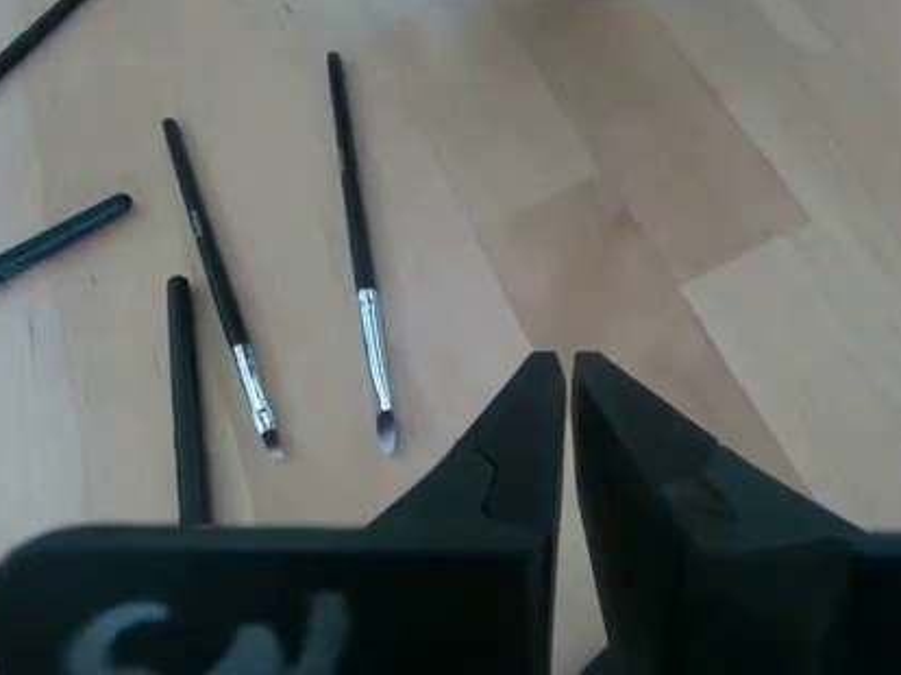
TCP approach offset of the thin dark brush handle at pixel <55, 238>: 5.7 inches.
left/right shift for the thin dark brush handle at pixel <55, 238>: Left 6.7 inches.
